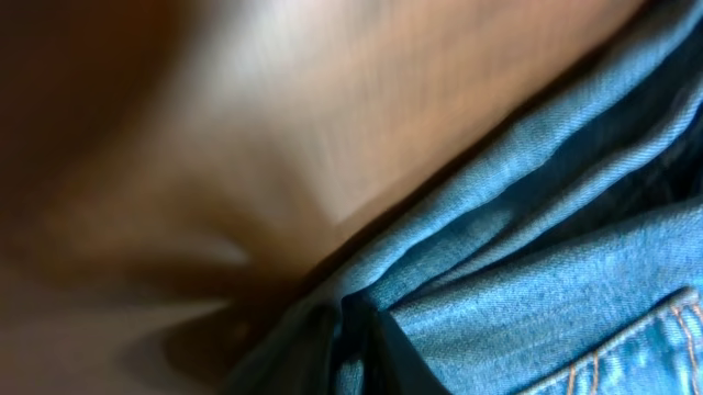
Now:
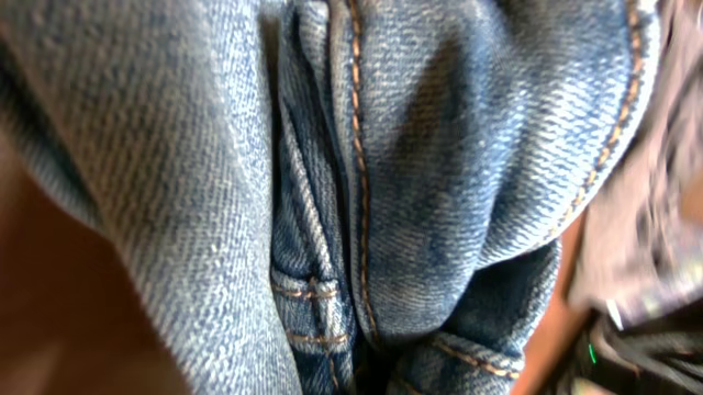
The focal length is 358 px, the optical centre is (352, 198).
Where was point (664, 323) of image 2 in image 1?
out of view
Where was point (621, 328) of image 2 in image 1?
out of view
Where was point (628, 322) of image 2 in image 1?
out of view
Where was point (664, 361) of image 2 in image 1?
out of view
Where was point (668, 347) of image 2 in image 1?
out of view
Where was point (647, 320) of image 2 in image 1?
out of view
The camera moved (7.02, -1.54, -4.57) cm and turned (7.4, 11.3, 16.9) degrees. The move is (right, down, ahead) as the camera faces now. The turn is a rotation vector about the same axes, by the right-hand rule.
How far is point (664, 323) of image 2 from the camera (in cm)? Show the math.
In image 1: out of view, so can't triangulate
Depth by eye ≈ 22.7 cm
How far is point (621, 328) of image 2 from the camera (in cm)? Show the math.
In image 1: out of view, so can't triangulate
Depth by eye ≈ 23.7 cm
